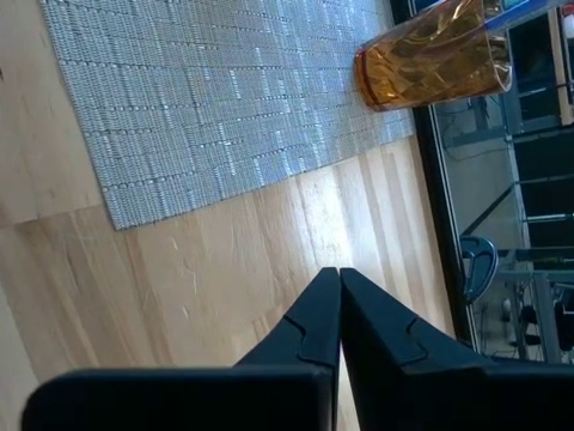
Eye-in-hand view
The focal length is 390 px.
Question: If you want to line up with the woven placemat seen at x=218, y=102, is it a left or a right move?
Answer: It's left for the woven placemat seen at x=218, y=102.

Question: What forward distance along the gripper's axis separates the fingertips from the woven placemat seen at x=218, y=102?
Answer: Approximately 14.4 cm.

